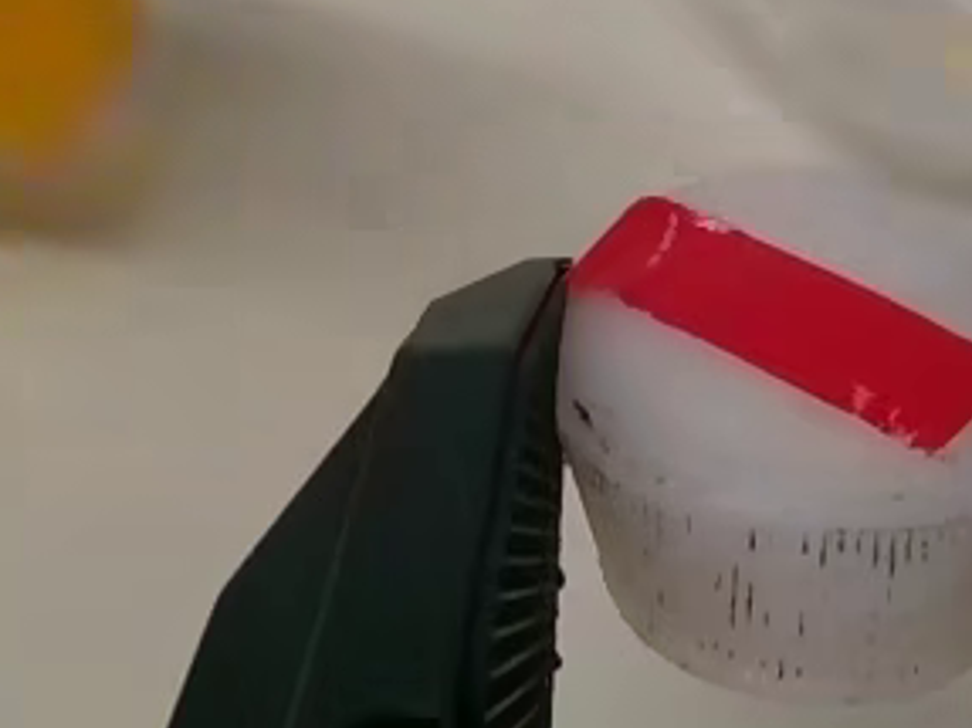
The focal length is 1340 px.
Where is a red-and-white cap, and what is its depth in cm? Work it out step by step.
Location: (800, 441)
Opposite edges: (797, 699), (832, 179)
Size in pixels = √((832 − 797)² + (699 − 179)²) = 521 px
Real size ≈ 3.3 cm
Distance = focal length × real size ÷ size in pixels = 1340 × 3.3 ÷ 521 = 8.5 cm
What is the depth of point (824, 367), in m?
0.08
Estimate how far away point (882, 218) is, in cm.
8.9
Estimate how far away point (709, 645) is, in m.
0.08
